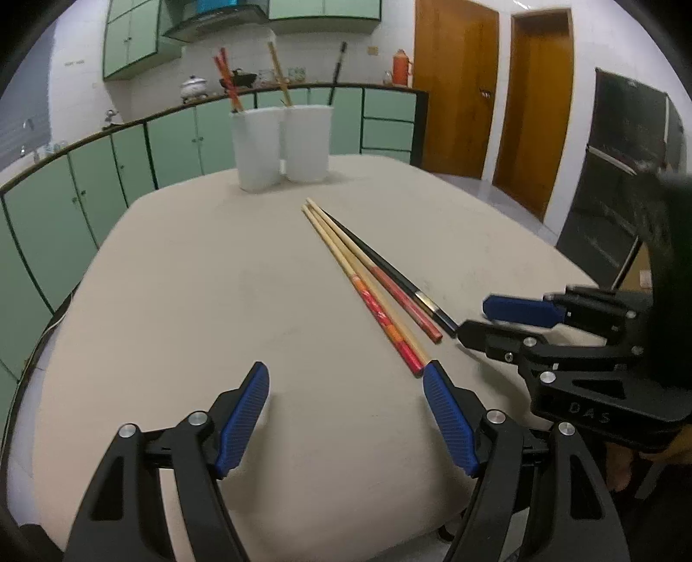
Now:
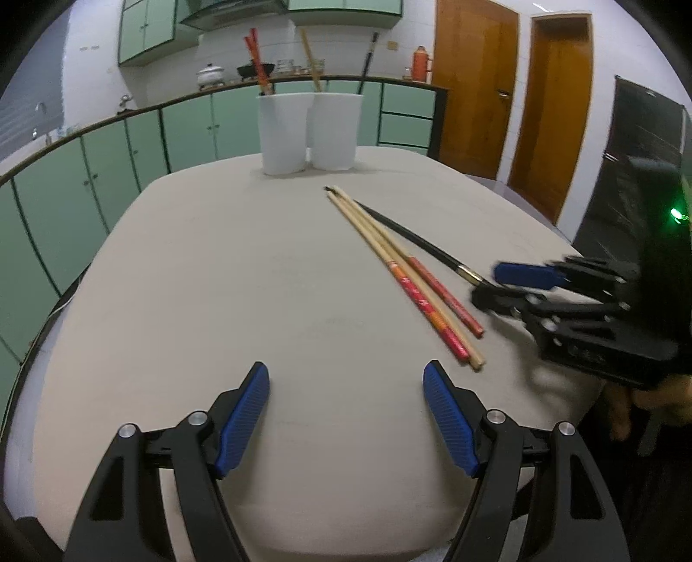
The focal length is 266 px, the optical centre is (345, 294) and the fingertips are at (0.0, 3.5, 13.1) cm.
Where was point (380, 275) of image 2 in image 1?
[344, 288]
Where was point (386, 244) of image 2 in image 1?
[351, 257]
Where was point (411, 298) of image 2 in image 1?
[370, 311]
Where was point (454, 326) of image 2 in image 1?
[410, 338]
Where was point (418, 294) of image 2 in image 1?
[377, 307]
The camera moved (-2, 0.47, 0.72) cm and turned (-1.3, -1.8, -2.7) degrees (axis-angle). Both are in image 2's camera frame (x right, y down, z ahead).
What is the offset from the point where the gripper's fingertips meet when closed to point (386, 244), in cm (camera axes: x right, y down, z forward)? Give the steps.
Same point in image 1: (351, 257)
Lens distortion: small
Without the rotation = (351, 257) rotated by (1.3, 1.8, 2.7) degrees = (361, 251)
Parallax in x = 361 - 386 = -25 px
Pixels from centre = 361 - 345 = 16 px
Depth = (focal length * move right - pixels from centre * move ahead) / parallax = (266 * (-2) - 16 * 0.72) / (-25) = (-532 - 11.52) / (-25) = -543.52 / (-25) = 21.7 cm
Right of the camera = (x - centre x) * depth / focal length = (386 - 345) * 21.7 / 266 = 3.3 cm
Down from the camera = (y - centre y) * depth / focal length = (244 - 294) * 21.7 / 266 = -4.1 cm
From the fingertips = (right, down, depth) - fingertips = (3.3, -4.1, 21.7) - (0.0, 3.5, 13.1) = (3.3, -7.6, 8.6) cm
Between the fingers? no
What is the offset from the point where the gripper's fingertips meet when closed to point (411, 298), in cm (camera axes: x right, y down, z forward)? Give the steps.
Same point in image 1: (370, 311)
Lens distortion: small
Without the rotation = (370, 311) rotated by (1.3, 1.8, 2.7) degrees = (378, 306)
Parallax in x = 378 - 411 = -33 px
Pixels from centre = 378 - 345 = 33 px
Depth = (focal length * move right - pixels from centre * move ahead) / parallax = (266 * (-2) - 33 * 0.72) / (-33) = (-532 - 23.76) / (-33) = -555.76 / (-33) = 16.8 cm
Right of the camera = (x - centre x) * depth / focal length = (411 - 345) * 16.8 / 266 = 4.2 cm
Down from the camera = (y - centre y) * depth / focal length = (298 - 294) * 16.8 / 266 = 0.3 cm
From the fingertips = (right, down, depth) - fingertips = (4.2, 0.3, 16.8) - (0.0, 3.5, 13.1) = (4.2, -3.2, 3.7) cm
Between the fingers? no
